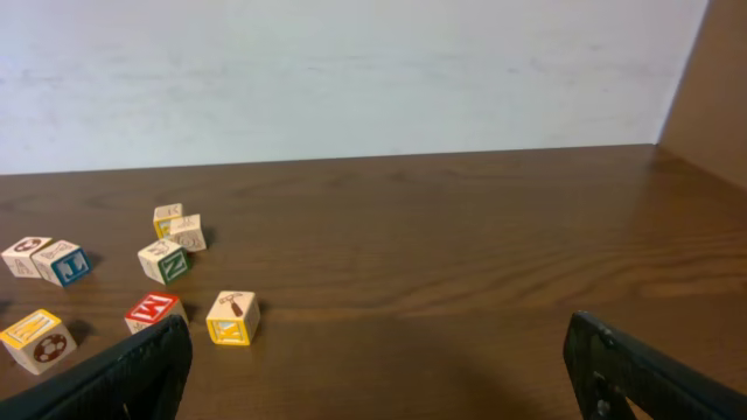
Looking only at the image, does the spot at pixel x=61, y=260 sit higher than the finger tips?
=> Yes.
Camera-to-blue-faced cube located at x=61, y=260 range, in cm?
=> 35.4 centimetres.
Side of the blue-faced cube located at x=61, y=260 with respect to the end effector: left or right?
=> Left.
